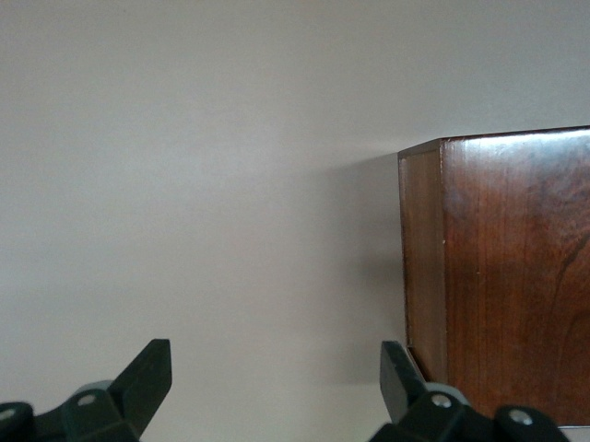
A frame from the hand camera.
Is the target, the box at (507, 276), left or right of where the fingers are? Going by the photo, right.
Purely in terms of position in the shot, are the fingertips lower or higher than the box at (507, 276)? In the shot, the fingertips appear lower than the box at (507, 276).
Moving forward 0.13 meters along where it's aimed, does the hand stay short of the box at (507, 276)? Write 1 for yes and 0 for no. 1
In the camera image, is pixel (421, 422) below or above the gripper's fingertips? Pixel (421, 422) appears below the gripper's fingertips in the camera image.
